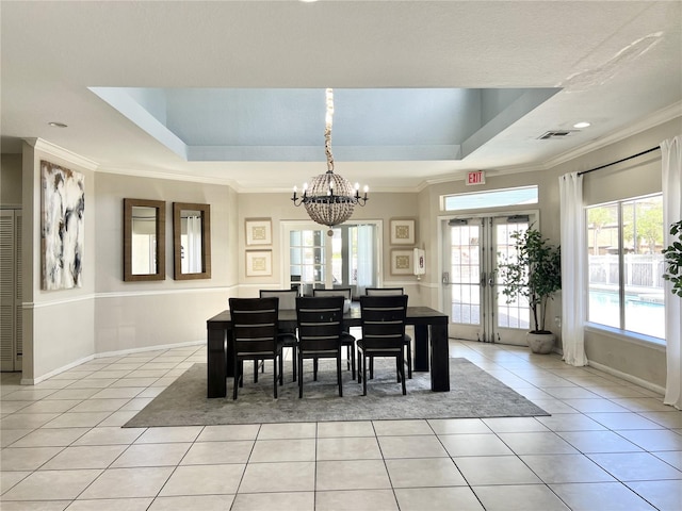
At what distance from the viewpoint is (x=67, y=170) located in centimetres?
548

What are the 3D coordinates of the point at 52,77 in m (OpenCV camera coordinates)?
(-2.06, -1.28, 3.21)

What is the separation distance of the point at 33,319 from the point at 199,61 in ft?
11.9

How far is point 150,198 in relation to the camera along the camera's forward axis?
21.8ft

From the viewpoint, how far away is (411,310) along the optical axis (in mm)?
5043

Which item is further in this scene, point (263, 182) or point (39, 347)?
point (263, 182)

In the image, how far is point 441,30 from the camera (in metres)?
2.64

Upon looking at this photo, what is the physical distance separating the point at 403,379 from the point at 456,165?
3525 millimetres

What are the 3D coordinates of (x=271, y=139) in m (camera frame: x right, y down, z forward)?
(-0.99, -1.64, 6.38)

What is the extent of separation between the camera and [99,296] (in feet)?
20.5

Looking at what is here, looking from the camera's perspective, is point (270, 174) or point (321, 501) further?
point (270, 174)

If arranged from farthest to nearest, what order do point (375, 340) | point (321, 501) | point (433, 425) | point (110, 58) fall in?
point (375, 340)
point (433, 425)
point (110, 58)
point (321, 501)

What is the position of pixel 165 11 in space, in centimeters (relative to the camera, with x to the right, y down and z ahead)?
(-94, -131, 240)

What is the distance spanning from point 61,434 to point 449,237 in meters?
5.81

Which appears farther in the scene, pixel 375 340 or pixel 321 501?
pixel 375 340

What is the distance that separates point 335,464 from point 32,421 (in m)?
2.71

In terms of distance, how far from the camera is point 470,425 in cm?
355

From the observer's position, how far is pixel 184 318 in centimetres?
696

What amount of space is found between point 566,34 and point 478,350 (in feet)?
15.1

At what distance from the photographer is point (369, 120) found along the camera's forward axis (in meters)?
6.53

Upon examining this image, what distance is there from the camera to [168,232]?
268 inches

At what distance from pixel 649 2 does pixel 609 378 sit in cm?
385

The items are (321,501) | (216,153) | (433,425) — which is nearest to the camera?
(321,501)
